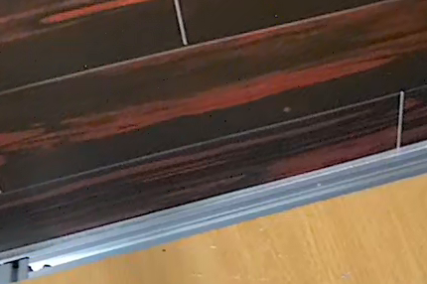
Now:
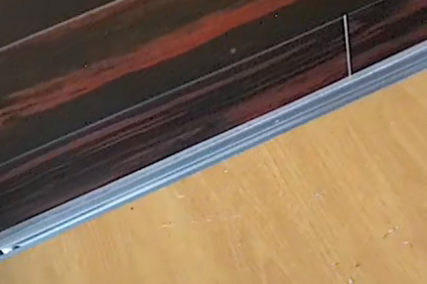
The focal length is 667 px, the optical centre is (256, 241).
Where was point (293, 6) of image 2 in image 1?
[353, 77]
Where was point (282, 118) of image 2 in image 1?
[325, 181]
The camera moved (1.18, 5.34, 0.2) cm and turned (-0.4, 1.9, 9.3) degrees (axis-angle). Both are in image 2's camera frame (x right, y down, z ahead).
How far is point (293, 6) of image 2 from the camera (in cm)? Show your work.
Same point in image 1: (353, 77)
Lens distortion: small, but non-square pixels can throw off triangulation
Depth by eye ≈ 71.8 cm
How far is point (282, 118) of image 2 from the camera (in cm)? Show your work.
Same point in image 1: (325, 181)
Lens distortion: small, but non-square pixels can throw off triangulation
Depth by eye ≈ 77.4 cm
